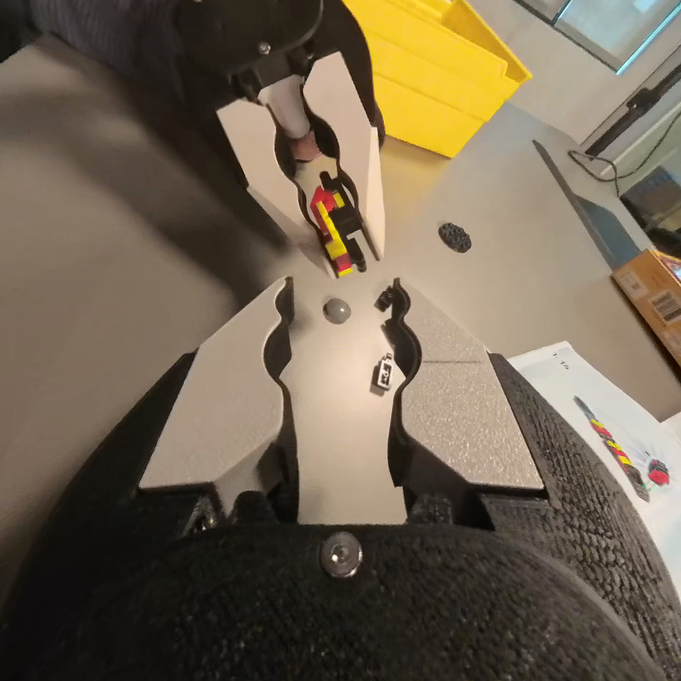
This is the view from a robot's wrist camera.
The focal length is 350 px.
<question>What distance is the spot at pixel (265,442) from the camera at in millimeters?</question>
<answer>72mm.</answer>
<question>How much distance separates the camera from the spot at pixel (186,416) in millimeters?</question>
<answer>78mm.</answer>
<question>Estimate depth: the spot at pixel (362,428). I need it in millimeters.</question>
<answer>179mm.</answer>
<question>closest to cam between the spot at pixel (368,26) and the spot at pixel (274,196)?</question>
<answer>The spot at pixel (274,196).</answer>
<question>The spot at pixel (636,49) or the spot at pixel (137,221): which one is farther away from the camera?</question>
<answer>The spot at pixel (636,49).</answer>
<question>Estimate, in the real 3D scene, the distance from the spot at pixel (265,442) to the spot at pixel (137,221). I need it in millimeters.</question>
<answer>169mm.</answer>
